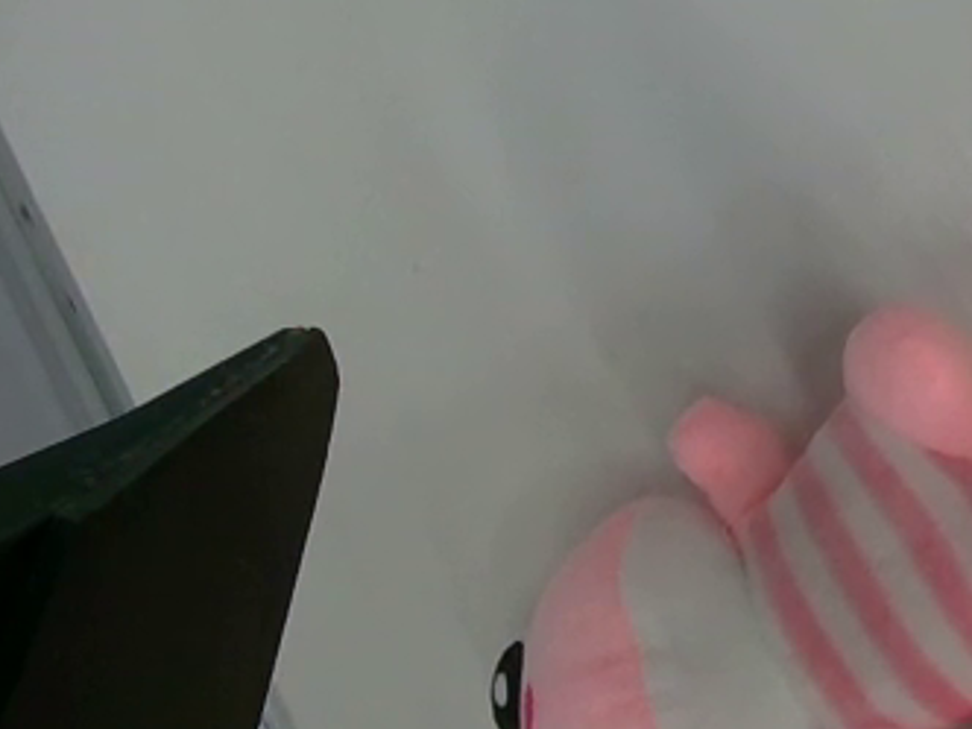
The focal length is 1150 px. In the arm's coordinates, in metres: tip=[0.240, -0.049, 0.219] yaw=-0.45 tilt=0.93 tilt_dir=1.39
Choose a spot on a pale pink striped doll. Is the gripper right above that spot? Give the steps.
Pale pink striped doll: at (739, 683)
Going straight down, the gripper lands at: (896, 282)
Offset right in the image ≈ -0.028 m
Offset up in the image ≈ -0.097 m
Image right, in the arm's axes = (cos(yaw), sin(yaw)) = (cos(-0.45), sin(-0.45)) = (0.900, -0.435)
Image up, in the arm's axes = (-sin(yaw), cos(yaw)) = (0.435, 0.900)
Move = offset right × image right + offset up × image up = -0.028 × (0.900, -0.435) + (-0.097) × (0.435, 0.900) = (-0.067, -0.075) m
Goal = tip + move = (0.240, -0.049) + (-0.067, -0.075) = (0.173, -0.124) m
Distance to move = √((-0.067)² + (-0.075)²) = 0.101 m
Lined up (within 0.02 m)? 0.101 ≥ 0.02, so no
